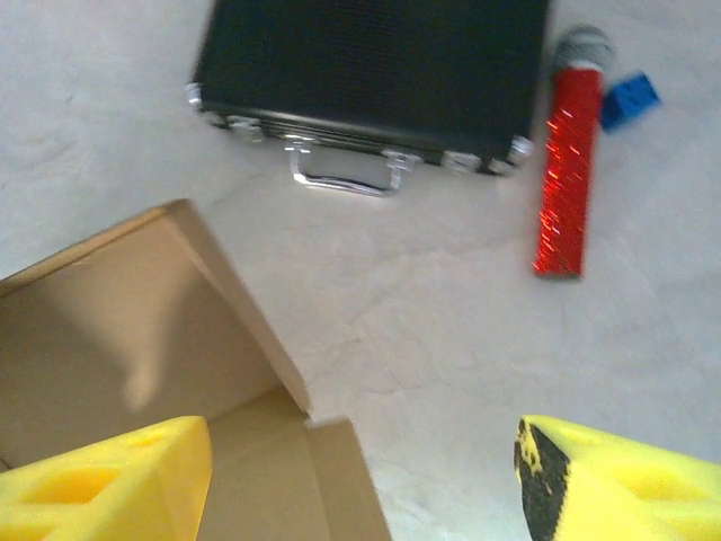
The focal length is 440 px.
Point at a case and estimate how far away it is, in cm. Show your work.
Location: (411, 81)
Endpoints: (188, 97), (534, 97)
Size in pixels = 534 - 188 = 346 px
Physical size ≈ 29.3 cm
Distance from the camera = focal length · physical size / size in pixels = 440 · 29.3 / 346 = 37.3 cm
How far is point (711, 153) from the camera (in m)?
0.410
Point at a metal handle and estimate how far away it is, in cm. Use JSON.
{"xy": [299, 145], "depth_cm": 40.4}
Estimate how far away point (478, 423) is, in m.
0.389
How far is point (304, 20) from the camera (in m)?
0.381
